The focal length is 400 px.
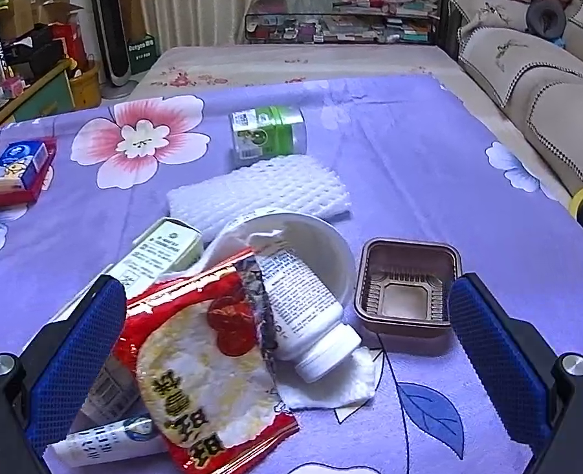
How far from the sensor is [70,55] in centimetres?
187.4

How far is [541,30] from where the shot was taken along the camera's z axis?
161.9 centimetres

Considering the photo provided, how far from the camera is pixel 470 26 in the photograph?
1.73 m

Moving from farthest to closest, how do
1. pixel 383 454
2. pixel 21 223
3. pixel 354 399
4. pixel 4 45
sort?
pixel 4 45, pixel 21 223, pixel 354 399, pixel 383 454

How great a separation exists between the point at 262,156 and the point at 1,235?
0.895 feet

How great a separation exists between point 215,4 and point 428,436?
9.406 feet

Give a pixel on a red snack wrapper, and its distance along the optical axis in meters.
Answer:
(198, 366), 0.179 meters

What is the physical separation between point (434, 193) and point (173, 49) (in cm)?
260.5

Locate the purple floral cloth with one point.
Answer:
(416,146)

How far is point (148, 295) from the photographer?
0.17m

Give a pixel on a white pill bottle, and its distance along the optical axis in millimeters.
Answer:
(308,315), 206 millimeters

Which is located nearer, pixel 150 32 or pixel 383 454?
pixel 383 454

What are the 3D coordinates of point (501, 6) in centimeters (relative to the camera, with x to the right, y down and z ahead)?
(117.0, -119.9, 167.5)

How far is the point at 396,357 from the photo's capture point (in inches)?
9.50

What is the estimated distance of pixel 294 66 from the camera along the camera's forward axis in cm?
197.2

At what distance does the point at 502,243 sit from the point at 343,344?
187mm

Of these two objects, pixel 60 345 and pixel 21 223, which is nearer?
pixel 60 345

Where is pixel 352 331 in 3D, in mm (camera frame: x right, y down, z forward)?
(33, 53, 216)

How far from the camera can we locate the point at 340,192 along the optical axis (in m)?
0.33

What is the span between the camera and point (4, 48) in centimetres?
143.8
